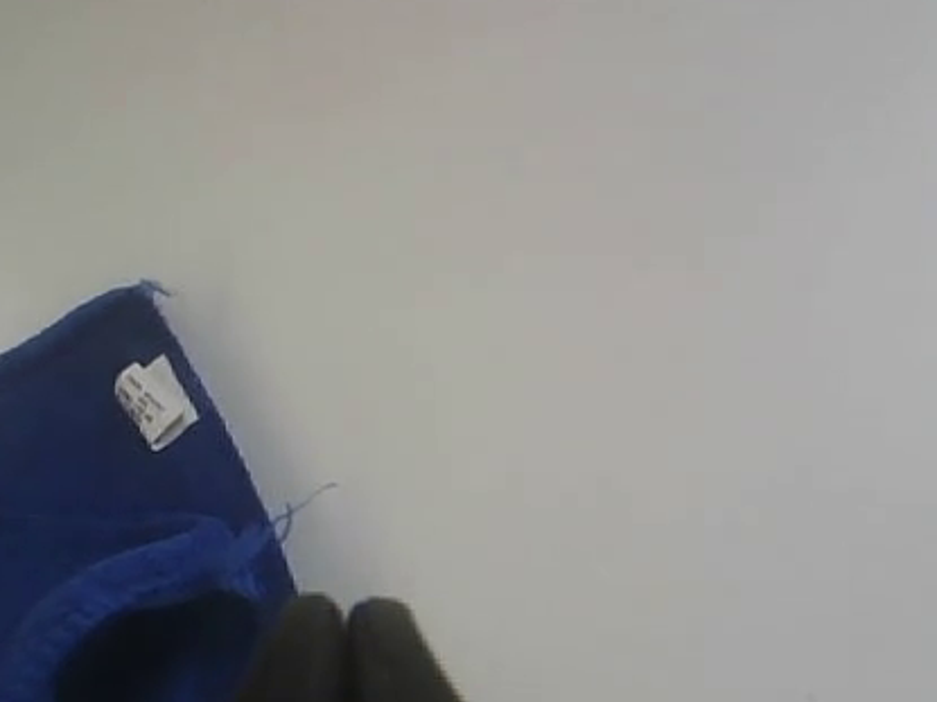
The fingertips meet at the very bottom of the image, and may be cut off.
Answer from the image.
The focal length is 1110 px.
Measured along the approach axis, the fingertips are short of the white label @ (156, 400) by 212 millimeters.
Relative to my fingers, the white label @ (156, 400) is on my left.
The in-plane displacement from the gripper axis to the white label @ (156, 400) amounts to 52 millimeters left and 47 millimeters down.
